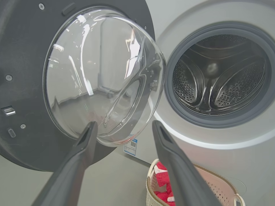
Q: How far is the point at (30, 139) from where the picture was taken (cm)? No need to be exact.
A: 18cm
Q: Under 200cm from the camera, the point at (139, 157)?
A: yes
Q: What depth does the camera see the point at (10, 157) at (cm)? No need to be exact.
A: 16cm
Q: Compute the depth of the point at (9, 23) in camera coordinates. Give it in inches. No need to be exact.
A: 5in
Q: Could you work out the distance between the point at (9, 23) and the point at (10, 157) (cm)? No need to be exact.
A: 17cm
